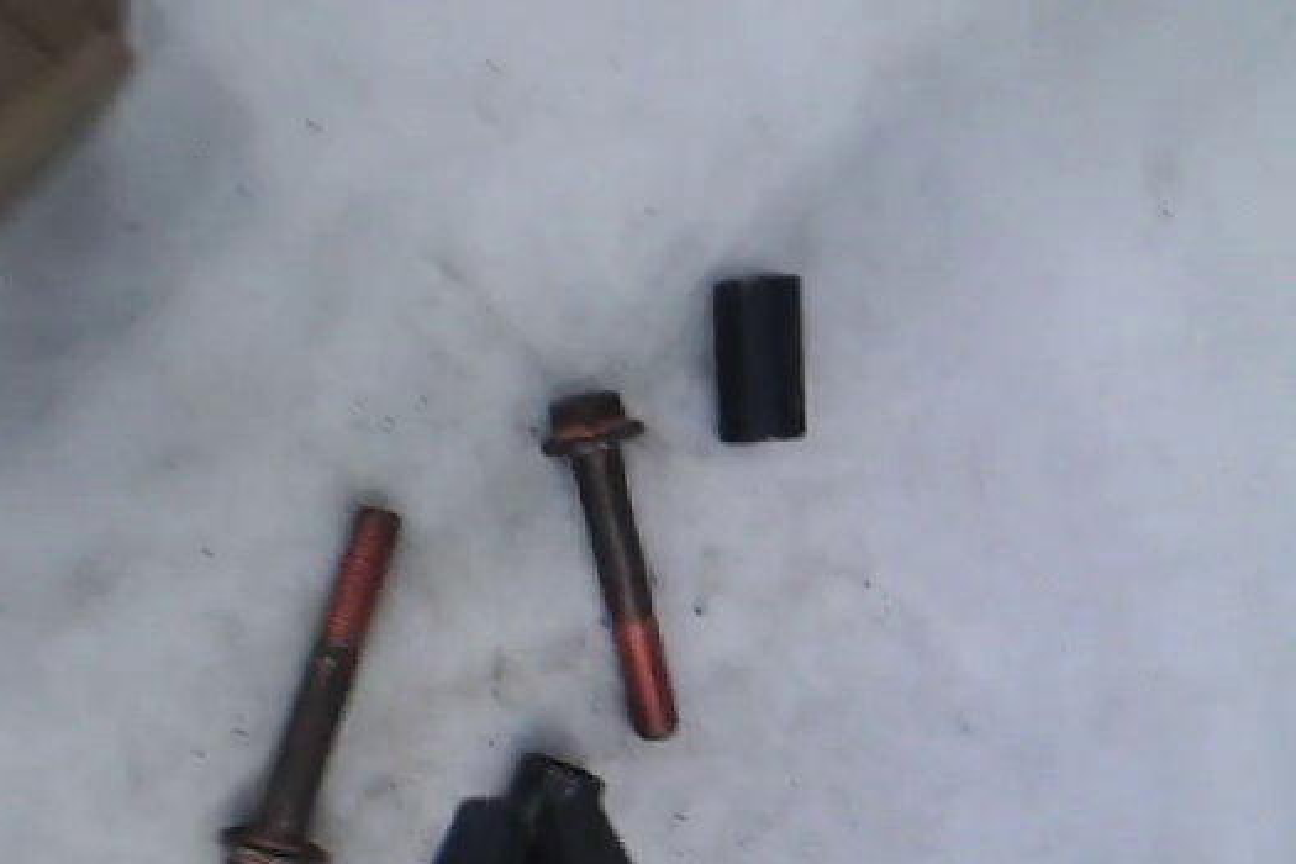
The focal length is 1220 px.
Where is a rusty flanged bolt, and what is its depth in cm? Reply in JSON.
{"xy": [591, 425], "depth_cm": 23.8}
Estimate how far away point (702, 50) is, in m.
0.256
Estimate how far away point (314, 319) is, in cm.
23.2
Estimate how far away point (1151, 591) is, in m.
0.301
